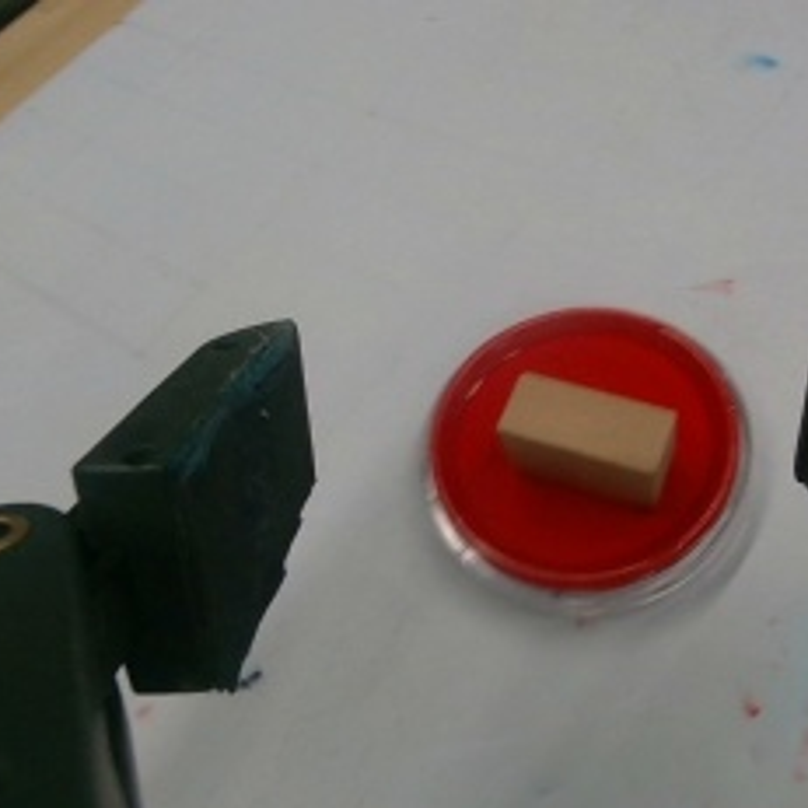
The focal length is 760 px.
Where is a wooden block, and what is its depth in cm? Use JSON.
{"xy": [585, 438], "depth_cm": 15.9}
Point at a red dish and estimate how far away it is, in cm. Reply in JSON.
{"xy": [564, 540], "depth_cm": 17.3}
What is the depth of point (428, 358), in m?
0.221
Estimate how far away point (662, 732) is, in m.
0.164
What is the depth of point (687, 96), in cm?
25.4
